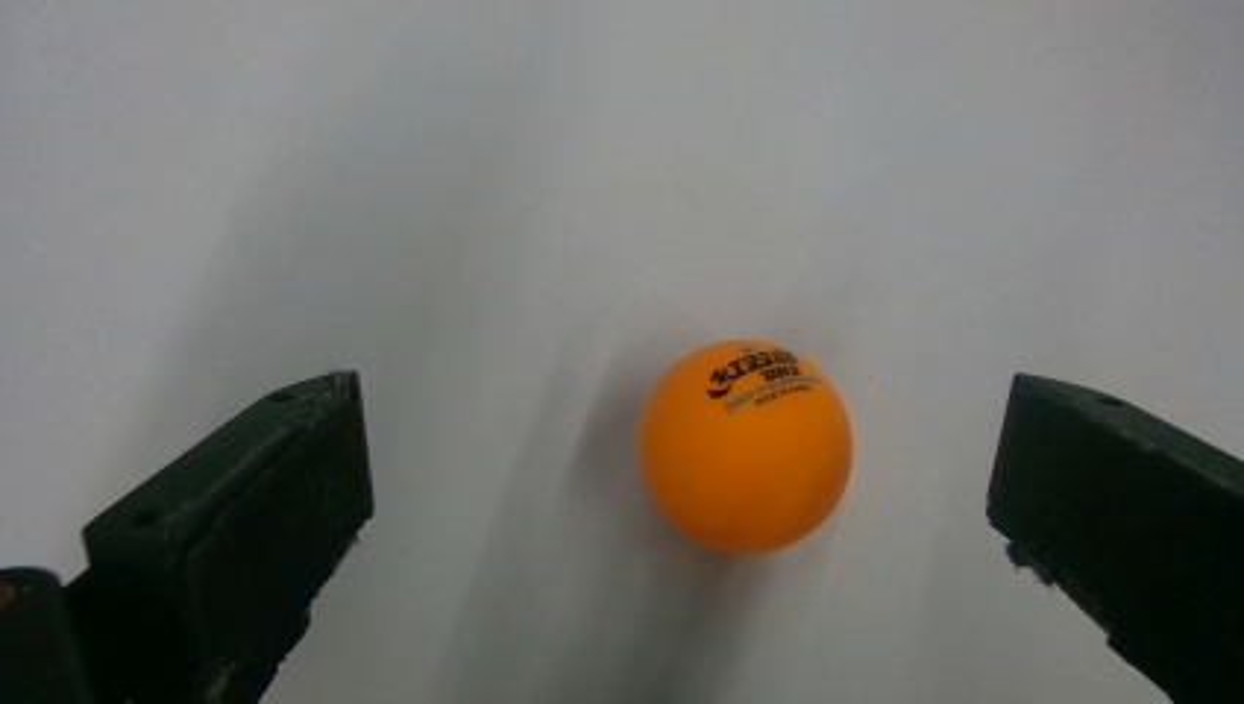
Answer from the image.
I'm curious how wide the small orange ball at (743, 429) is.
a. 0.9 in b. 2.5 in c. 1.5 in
c.

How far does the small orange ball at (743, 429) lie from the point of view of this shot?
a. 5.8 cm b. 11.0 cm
b.

